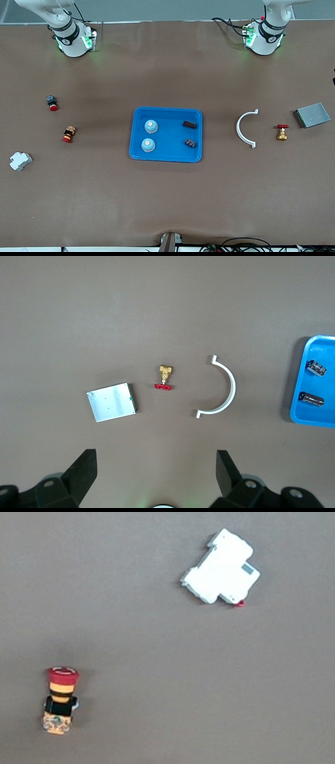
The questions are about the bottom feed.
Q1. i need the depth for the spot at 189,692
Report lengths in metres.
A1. 0.624 metres

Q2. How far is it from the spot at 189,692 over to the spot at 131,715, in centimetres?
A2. 7.7 centimetres

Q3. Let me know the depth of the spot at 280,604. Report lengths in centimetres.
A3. 62.7 centimetres

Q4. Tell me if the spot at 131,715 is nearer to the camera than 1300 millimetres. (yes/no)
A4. yes

